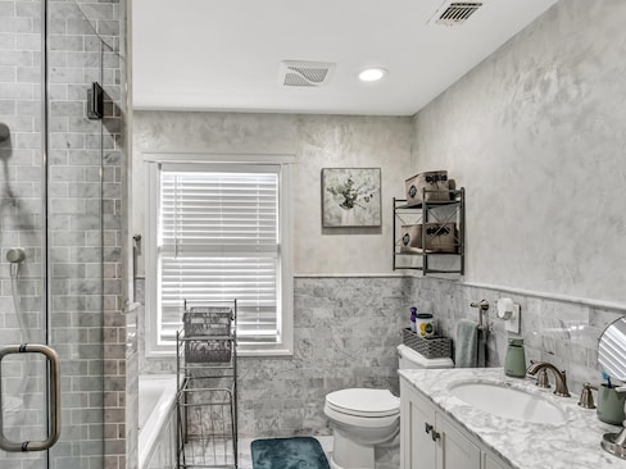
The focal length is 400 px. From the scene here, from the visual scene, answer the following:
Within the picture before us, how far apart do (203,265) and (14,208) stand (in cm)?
195

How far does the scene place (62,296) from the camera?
1.25 metres

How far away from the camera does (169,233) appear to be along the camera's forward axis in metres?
2.98

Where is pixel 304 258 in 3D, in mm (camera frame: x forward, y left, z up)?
(3112, 74, -186)

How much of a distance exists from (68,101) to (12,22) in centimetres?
26

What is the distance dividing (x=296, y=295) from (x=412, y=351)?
92 centimetres

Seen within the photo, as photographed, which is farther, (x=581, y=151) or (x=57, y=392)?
(x=581, y=151)

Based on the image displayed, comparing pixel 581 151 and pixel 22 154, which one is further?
pixel 581 151

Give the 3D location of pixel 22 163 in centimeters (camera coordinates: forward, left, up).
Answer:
(114, 88, 21)

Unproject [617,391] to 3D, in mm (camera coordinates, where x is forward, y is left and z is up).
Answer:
(1375, -974, -508)

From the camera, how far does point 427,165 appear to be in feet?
9.99

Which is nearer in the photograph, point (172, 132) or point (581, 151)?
point (581, 151)

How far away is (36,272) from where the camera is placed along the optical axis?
3.80ft

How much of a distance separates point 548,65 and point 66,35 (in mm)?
1934

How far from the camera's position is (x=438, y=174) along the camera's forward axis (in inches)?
104

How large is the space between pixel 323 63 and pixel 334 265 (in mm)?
1478

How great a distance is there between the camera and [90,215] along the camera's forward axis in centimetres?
137

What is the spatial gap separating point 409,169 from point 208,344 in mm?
2047

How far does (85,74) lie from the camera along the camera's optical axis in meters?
1.35

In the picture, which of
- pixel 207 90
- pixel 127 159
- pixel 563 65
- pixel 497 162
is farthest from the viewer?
pixel 207 90

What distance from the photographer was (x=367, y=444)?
252 centimetres

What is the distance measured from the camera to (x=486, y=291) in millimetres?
2299

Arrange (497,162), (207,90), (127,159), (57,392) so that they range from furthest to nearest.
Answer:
(207,90) > (497,162) > (127,159) > (57,392)
